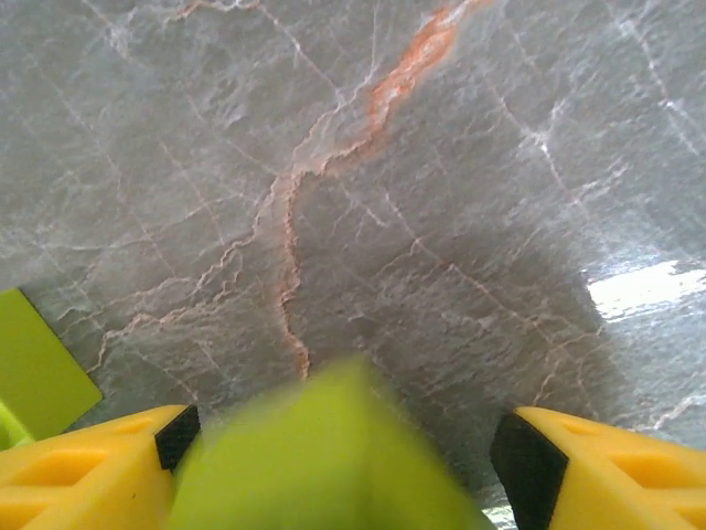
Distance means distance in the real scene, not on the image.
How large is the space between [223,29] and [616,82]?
0.224ft

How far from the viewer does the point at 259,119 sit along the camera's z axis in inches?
3.17

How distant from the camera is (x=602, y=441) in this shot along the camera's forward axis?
0.073 m

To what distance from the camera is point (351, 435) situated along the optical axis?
3.43 inches

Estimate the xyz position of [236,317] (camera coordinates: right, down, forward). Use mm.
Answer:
(-23, 11, 92)

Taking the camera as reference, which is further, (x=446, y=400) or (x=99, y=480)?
(x=446, y=400)

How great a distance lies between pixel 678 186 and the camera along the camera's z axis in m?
0.075

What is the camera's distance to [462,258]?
0.083 meters

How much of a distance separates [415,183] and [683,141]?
4.6 cm

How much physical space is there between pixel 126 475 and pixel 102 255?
48mm

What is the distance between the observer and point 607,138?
0.074 m

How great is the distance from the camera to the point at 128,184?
0.285ft

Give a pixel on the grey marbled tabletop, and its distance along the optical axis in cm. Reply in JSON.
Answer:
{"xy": [441, 166], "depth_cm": 7.9}

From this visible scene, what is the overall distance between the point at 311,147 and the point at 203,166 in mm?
22

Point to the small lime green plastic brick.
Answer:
[332,453]

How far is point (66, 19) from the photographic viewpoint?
0.080 metres

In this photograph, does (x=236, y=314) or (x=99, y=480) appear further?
(x=236, y=314)

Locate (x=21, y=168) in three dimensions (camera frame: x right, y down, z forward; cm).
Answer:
(-6.7, -2.0, 8.9)

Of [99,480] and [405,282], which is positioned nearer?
[99,480]
